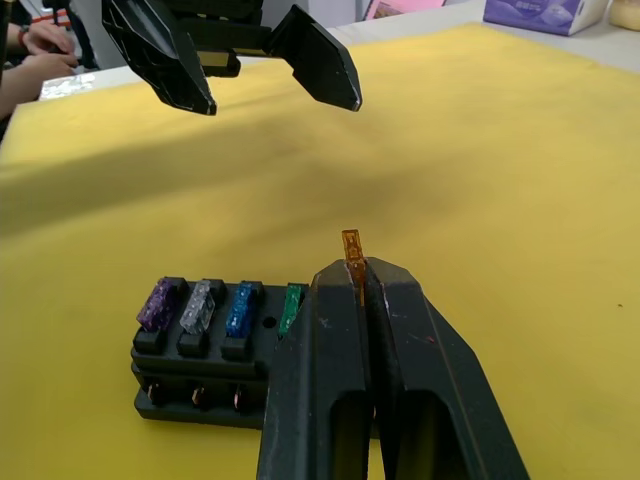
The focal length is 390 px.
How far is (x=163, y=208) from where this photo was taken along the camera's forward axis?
0.236 meters

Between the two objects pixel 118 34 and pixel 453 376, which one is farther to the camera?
pixel 118 34

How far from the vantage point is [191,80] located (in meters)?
0.135

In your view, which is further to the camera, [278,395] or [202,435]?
[202,435]

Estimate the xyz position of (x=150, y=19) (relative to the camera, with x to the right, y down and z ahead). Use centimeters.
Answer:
(-6.1, -7.8, 13.9)

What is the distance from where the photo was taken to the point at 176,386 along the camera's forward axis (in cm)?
13.7

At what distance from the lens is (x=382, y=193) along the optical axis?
23.1 cm

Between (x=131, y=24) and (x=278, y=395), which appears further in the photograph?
(x=131, y=24)

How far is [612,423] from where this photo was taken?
5.06 inches

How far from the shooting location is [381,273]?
8.3cm

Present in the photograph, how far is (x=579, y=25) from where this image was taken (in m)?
0.473

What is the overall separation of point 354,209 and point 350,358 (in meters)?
0.165

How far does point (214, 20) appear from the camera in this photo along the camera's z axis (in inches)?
7.22

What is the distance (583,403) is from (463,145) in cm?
18.2

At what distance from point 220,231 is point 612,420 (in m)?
0.186

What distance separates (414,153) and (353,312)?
21.5cm

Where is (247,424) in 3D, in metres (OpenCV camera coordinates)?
(-0.026, 0.067, 0.139)

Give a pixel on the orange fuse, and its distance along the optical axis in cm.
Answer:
[353, 247], 12.1 cm
